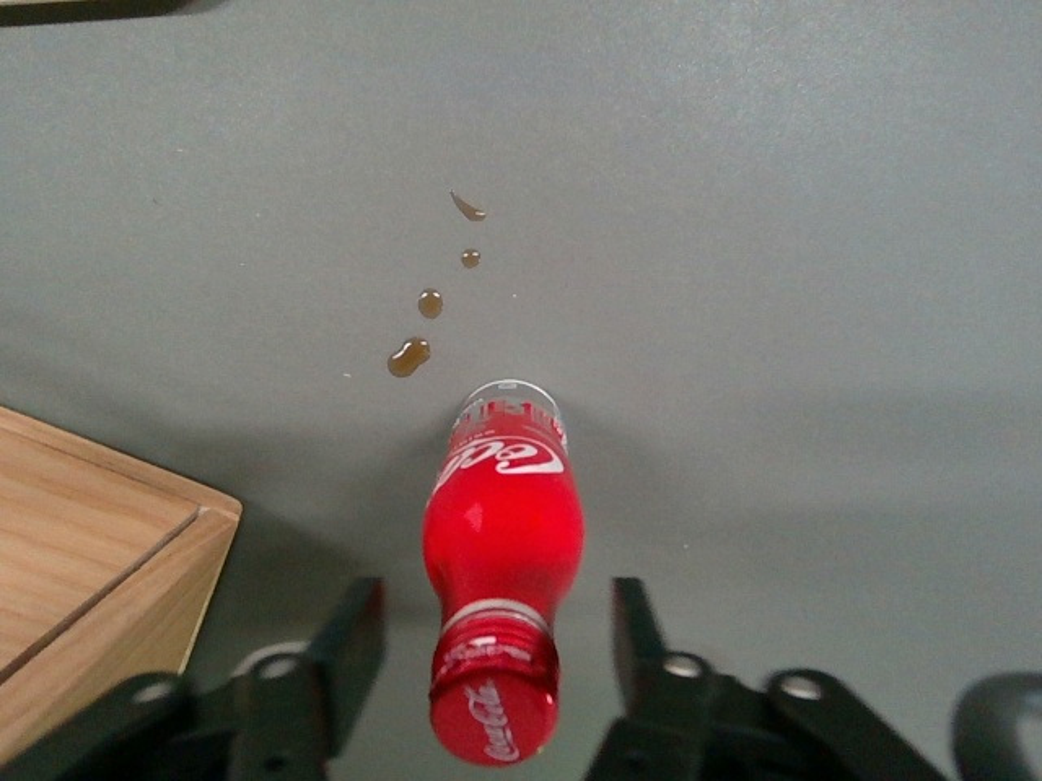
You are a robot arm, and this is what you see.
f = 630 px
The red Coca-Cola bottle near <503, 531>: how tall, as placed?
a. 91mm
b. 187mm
b.
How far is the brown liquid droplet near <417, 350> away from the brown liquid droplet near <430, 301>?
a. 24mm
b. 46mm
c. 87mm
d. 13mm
a.
